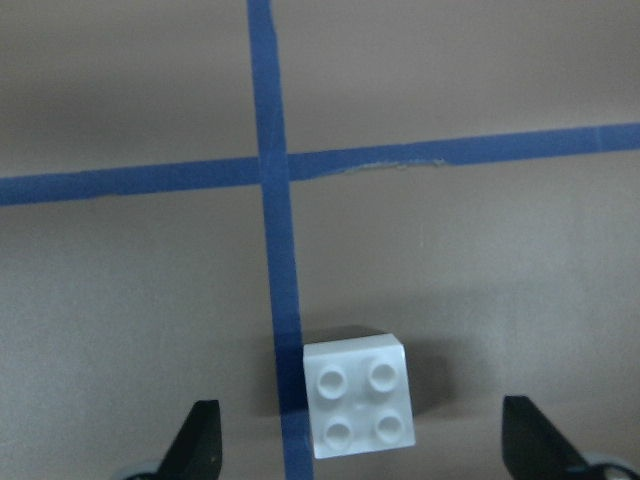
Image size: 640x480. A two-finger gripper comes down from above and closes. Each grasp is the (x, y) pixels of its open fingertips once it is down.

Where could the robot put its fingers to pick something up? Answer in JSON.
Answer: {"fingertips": [[276, 394], [430, 371]]}

